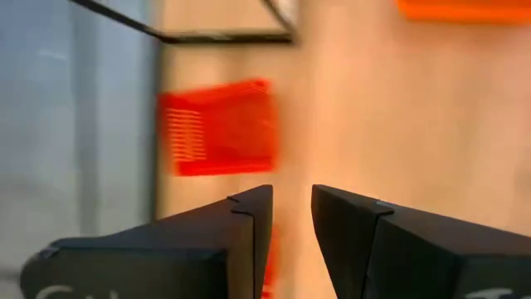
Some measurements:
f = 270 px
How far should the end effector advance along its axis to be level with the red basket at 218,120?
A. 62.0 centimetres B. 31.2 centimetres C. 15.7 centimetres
B

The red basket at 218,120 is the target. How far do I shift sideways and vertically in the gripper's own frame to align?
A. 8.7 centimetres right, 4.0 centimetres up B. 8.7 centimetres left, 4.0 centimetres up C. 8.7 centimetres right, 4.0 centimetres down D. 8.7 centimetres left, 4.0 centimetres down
D

